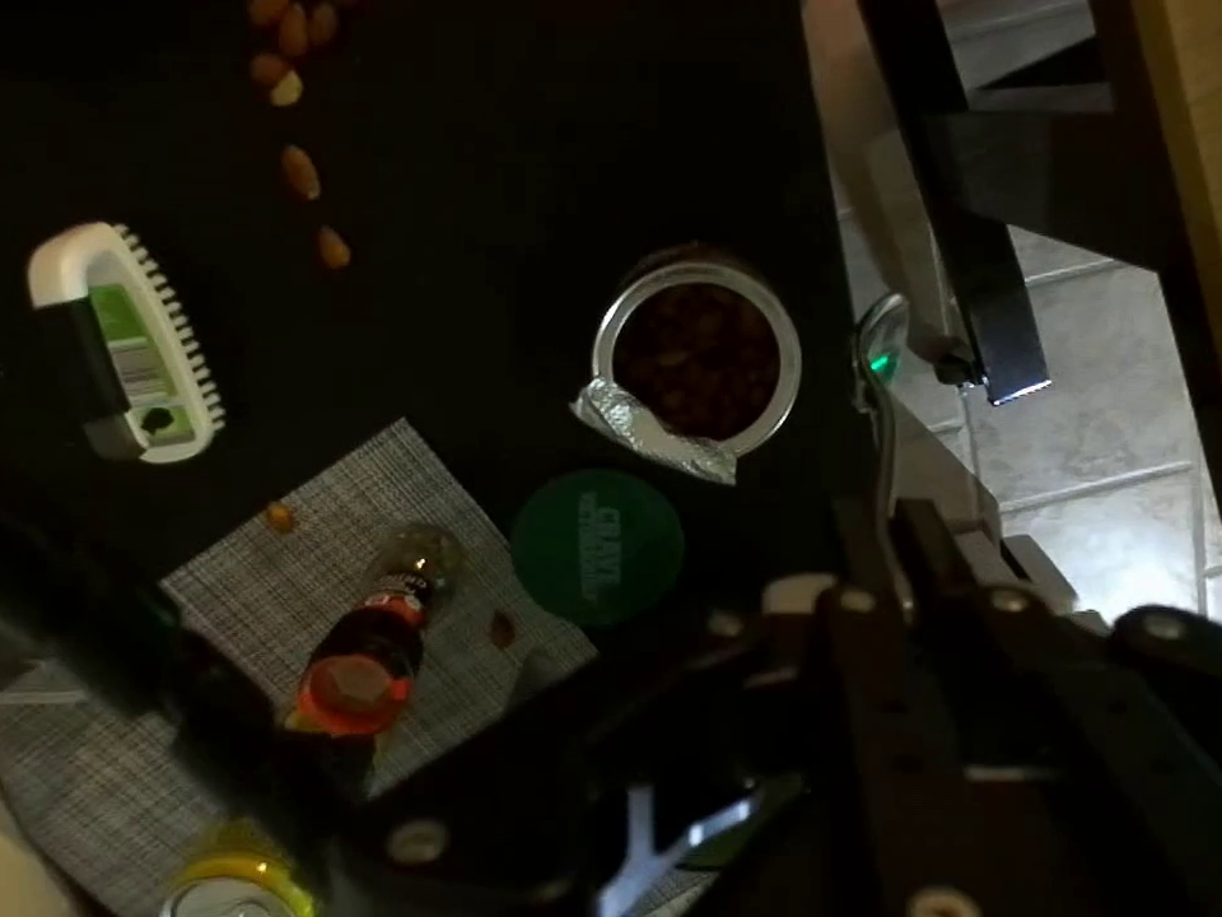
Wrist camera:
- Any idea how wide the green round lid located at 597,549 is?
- 8.8 centimeters
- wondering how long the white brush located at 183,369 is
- 10.7 centimeters
